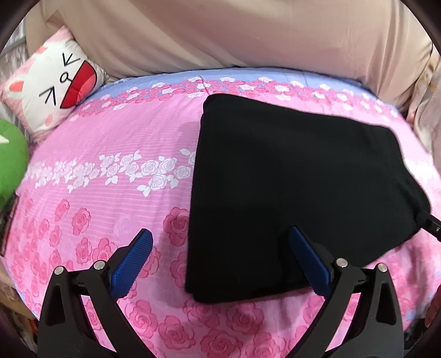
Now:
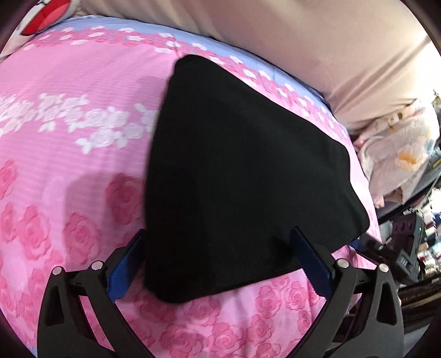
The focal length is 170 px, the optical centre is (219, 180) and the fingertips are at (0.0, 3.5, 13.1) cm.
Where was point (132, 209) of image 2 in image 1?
[185, 233]
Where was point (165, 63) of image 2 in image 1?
[199, 106]
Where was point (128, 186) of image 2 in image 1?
[182, 216]
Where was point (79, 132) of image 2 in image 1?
[139, 180]
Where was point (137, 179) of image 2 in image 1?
[188, 209]
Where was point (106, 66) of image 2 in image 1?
[149, 123]
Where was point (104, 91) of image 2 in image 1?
[152, 145]
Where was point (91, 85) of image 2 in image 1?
[141, 142]
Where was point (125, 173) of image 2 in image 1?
[178, 207]
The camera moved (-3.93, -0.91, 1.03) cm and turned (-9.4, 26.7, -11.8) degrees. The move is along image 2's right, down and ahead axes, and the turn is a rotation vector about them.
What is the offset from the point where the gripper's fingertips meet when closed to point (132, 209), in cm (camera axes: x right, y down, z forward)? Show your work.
Match in image 1: (185, 233)
Lens distortion: too large to triangulate
Depth by eye ≈ 11.5 cm
Right of the camera ≈ -6.6 cm
Down from the camera ≈ 2.2 cm
Offset = (right, down, depth) - fingertips = (-6.6, 2.2, 11.5) - (0.0, 3.5, 13.1) = (-6.6, -1.3, -1.6) cm
Would closing now pinch that exact spot? no
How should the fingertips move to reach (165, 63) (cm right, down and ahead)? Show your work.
Match in image 1: (199, 106)
Lens distortion: too large to triangulate
Depth by eye ≈ 22.5 cm
Right of the camera ≈ -9.1 cm
Down from the camera ≈ -19.7 cm
Offset = (right, down, depth) - fingertips = (-9.1, -19.7, 22.5) - (0.0, 3.5, 13.1) = (-9.1, -23.2, 9.4) cm
Would closing now pinch that exact spot? no
